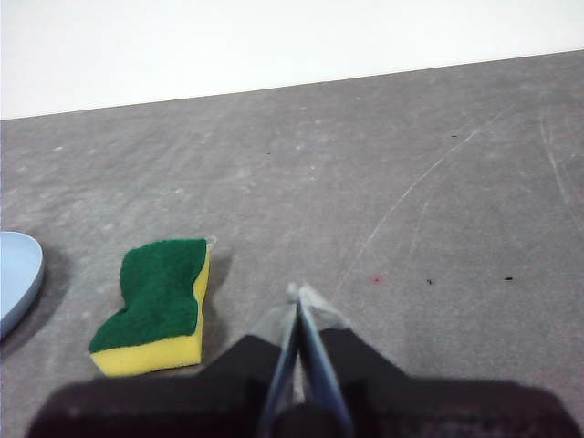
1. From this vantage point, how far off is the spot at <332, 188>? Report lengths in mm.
428mm.
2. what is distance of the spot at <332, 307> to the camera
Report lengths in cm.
29.0cm.
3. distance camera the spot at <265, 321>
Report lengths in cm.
10.3cm.
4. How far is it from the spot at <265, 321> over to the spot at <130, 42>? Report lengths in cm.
80.3cm.
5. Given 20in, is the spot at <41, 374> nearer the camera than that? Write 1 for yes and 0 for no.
1
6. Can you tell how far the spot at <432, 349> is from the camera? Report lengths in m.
0.250m.
